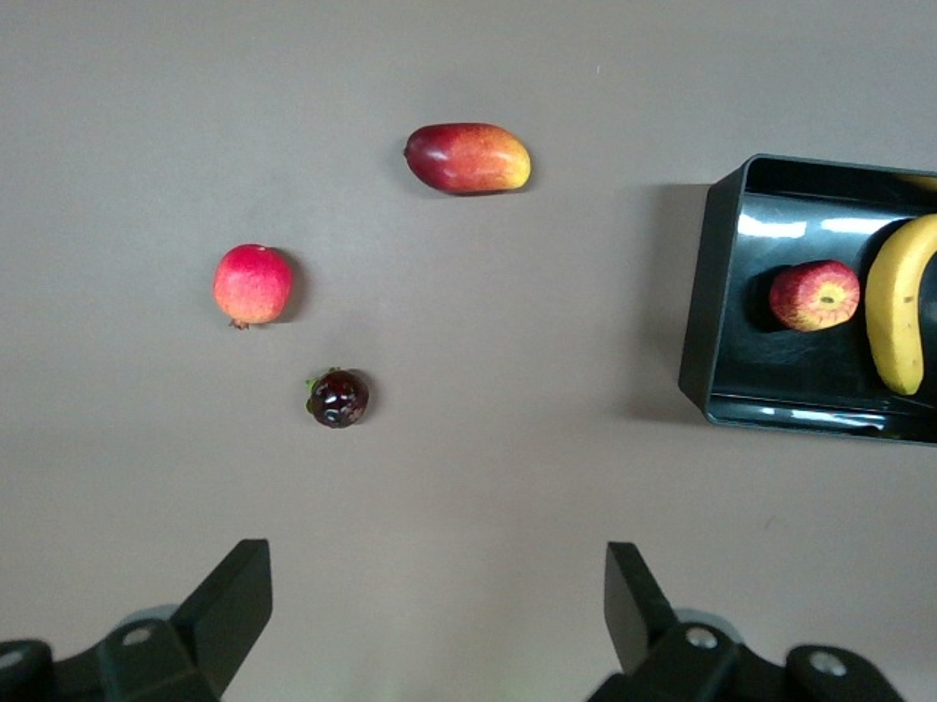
Prompt: Would a coin placed midway between the red-and-yellow apple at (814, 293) and the oblong red-and-yellow mango-like fruit at (460, 157) be on the left of the oblong red-and-yellow mango-like fruit at (460, 157) in the photo?
Response: No

Prompt: Is it true that the banana is anywhere but the right half of the image?
Response: No

Prompt: Shove the oblong red-and-yellow mango-like fruit at (460, 157) away from the plain red round fruit at (252, 285): does it go left or right in this picture?
Response: Right

